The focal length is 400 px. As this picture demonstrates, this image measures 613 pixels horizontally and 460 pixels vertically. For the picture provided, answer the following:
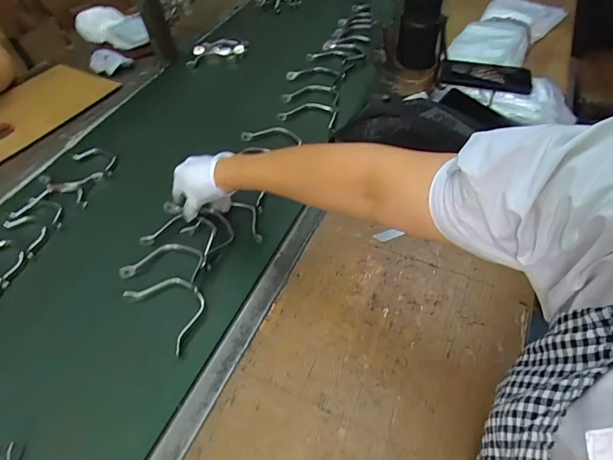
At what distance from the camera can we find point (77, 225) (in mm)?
648

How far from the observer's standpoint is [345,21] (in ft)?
3.396

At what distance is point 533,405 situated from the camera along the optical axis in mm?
248

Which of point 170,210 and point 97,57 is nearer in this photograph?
point 170,210

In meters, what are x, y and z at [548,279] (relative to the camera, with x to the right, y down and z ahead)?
(0.180, 0.037, 0.297)

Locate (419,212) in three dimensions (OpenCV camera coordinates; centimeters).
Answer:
(10.5, -1.7, 37.3)

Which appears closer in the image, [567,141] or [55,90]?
[567,141]

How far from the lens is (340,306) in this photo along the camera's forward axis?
0.541 metres

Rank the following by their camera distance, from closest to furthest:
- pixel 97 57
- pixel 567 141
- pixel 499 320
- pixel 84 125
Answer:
pixel 567 141, pixel 499 320, pixel 84 125, pixel 97 57

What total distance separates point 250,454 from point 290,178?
0.306 m

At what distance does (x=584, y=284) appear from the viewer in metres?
0.249

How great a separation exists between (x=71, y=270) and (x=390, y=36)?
685 millimetres

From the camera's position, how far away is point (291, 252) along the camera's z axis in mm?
600

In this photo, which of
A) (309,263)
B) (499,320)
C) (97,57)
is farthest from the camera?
(97,57)

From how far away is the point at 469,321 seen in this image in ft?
1.694

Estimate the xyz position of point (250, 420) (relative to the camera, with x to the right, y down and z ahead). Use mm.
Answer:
(-64, 217, 453)

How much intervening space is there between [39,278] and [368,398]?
500 mm

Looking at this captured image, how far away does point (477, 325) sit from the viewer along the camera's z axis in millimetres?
515

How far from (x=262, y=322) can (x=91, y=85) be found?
0.744m

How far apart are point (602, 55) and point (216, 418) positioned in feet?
4.534

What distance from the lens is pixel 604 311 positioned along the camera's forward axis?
0.757 feet

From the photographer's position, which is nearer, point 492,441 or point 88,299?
point 492,441

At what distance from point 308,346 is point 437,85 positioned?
534 millimetres
